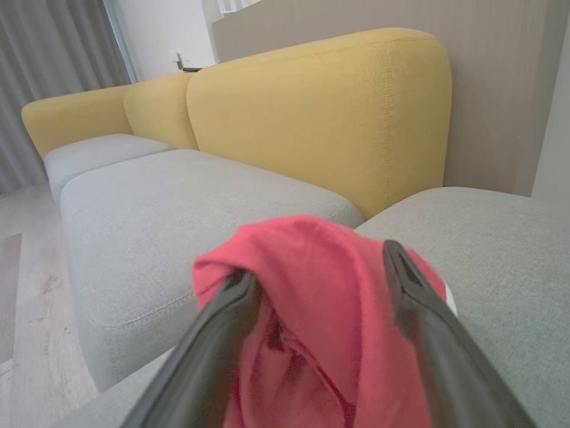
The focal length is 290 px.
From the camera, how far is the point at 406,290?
79 mm

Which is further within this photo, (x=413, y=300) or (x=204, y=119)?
(x=204, y=119)

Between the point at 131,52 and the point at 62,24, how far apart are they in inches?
23.37

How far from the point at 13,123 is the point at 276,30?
2.587 meters

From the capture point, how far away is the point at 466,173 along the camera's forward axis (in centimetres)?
77.9

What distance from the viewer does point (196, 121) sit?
1.394m

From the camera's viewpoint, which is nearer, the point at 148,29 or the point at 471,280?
the point at 471,280

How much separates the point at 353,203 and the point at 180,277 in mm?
456

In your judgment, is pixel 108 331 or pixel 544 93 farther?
pixel 544 93

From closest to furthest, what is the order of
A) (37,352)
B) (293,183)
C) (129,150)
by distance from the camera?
(293,183), (37,352), (129,150)

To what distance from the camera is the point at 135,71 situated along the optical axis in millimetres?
2785

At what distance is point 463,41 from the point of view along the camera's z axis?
2.234 ft

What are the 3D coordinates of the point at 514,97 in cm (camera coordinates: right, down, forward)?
(54.6, -28.1, 63.1)

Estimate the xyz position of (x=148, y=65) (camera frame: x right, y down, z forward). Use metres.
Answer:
(-1.073, -1.177, 2.470)

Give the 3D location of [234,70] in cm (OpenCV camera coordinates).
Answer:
(-17.1, -50.0, 106.1)

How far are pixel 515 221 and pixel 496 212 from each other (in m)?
0.037

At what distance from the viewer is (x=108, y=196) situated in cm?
86.4

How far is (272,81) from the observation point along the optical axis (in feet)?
2.845

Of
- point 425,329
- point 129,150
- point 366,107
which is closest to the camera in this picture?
point 425,329

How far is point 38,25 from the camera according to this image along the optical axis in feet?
8.321

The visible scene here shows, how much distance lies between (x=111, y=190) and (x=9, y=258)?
3.274ft

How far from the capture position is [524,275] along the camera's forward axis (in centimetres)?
29.1

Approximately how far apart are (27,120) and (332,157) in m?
2.323
